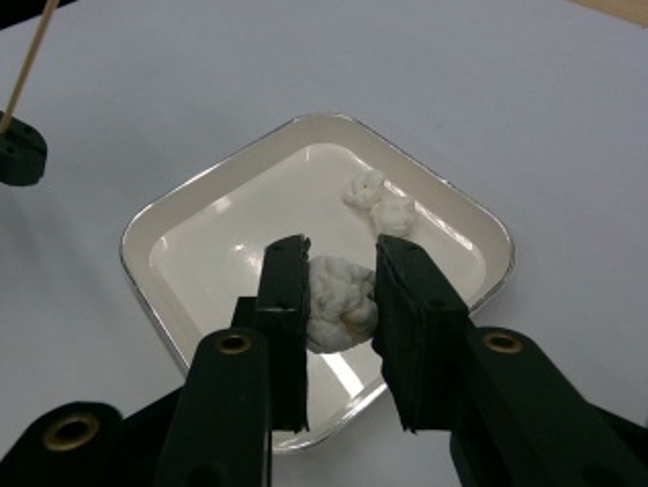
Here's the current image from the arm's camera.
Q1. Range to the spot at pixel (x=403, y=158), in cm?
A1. 23.6

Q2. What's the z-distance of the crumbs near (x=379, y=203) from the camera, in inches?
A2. 8.8

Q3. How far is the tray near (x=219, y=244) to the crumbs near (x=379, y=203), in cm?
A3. 8.6

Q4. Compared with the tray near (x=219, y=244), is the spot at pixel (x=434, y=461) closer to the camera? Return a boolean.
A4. true

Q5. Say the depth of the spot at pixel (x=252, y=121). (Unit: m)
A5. 0.295

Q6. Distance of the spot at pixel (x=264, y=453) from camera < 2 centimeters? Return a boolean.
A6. false

